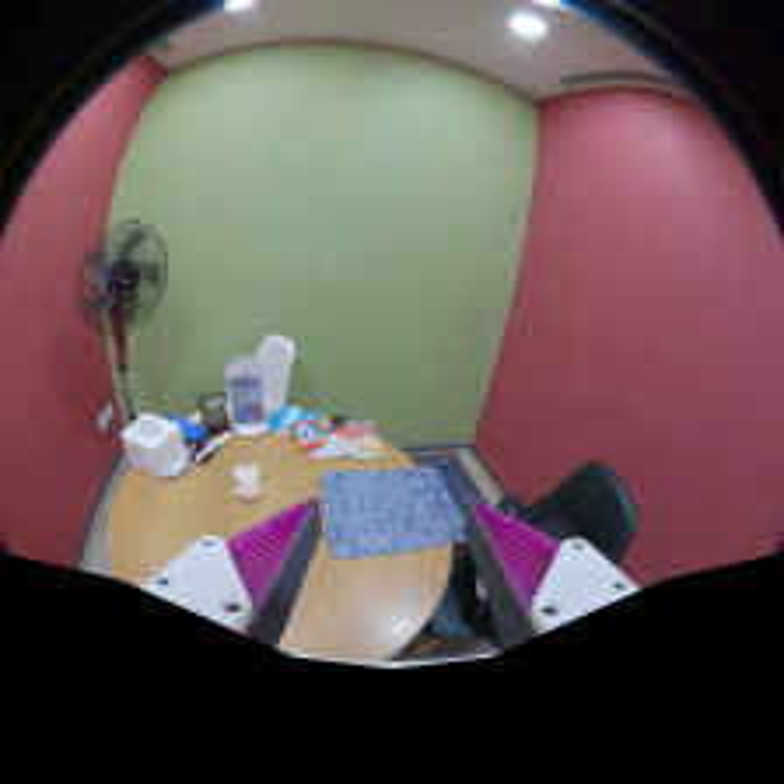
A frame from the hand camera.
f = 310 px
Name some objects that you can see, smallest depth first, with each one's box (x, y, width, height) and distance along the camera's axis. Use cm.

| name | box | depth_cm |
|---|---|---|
| white display stand | [140, 536, 112, 98] | 6.7 |
| white display stand | [528, 539, 112, 95] | 6.8 |
| white tissue box | [122, 413, 67, 67] | 52.1 |
| blue patterned placemat | [318, 469, 148, 91] | 63.4 |
| blue box | [168, 416, 38, 28] | 67.9 |
| black chair | [406, 462, 231, 192] | 72.4 |
| snack packet | [290, 420, 36, 32] | 79.2 |
| snack packet | [312, 434, 42, 24] | 80.5 |
| snack packet | [354, 438, 31, 20] | 83.3 |
| snack packet | [336, 420, 38, 21] | 88.7 |

